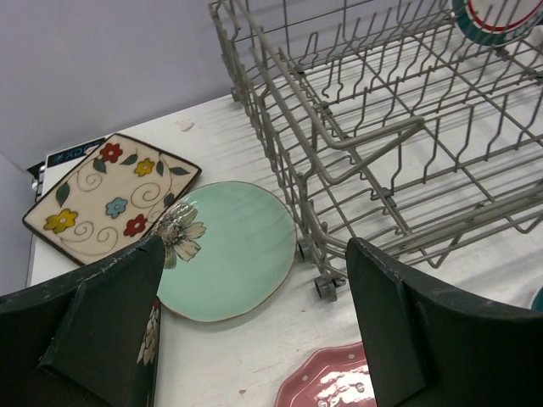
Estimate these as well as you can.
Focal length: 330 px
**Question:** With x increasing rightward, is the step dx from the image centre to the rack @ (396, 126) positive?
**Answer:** yes

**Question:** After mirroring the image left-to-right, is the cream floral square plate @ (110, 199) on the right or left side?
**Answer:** right

